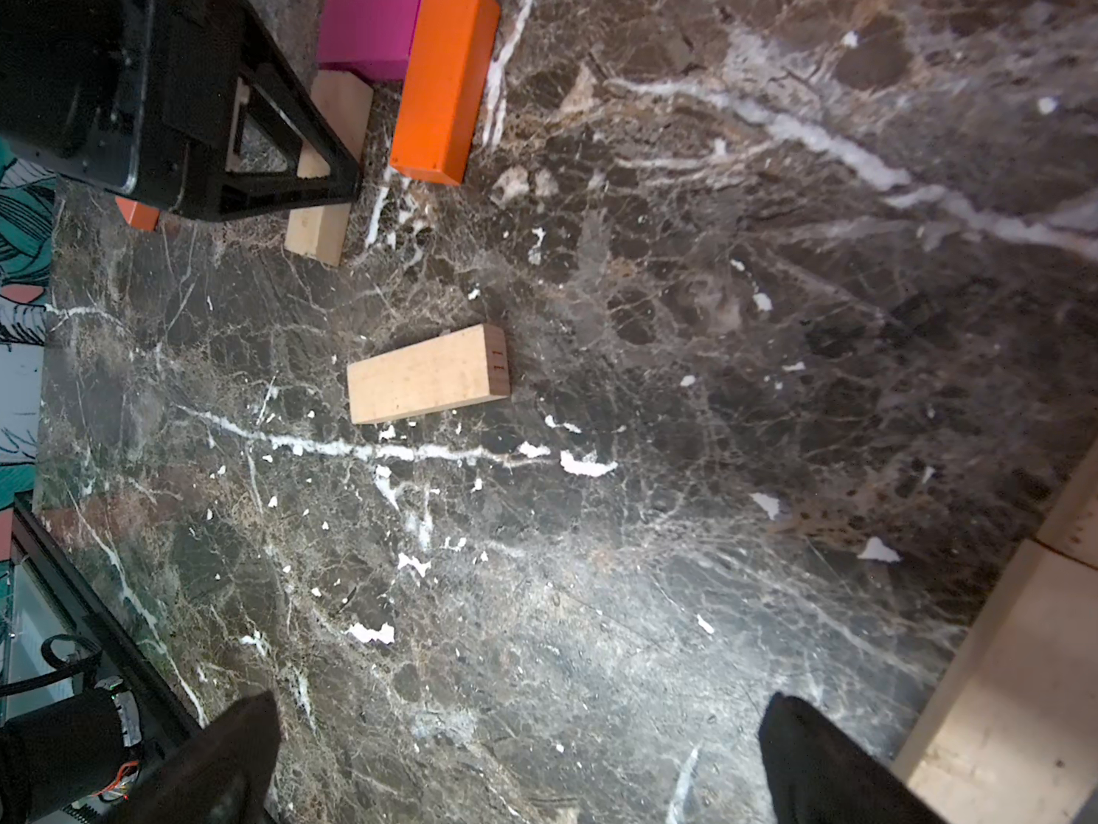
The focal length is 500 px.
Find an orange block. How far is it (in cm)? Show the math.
Position in the image: (455, 32)
Edges: (406, 72), (483, 89)
Span in pixels = √((483 − 406)² + (89 − 72)²) = 79 px
Actual span ≈ 3.1 cm
Depth = focal length × actual span / span in pixels = 500 × 3.1 / 79 = 19.6 cm
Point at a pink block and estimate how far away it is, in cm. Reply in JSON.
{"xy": [371, 11], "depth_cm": 20.5}
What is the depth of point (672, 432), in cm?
15.9
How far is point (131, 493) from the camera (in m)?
0.374
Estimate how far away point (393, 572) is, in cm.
22.7
